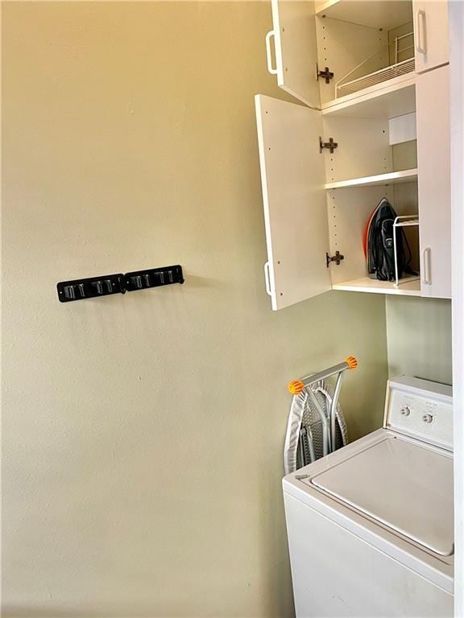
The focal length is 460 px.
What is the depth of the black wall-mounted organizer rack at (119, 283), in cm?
131.4
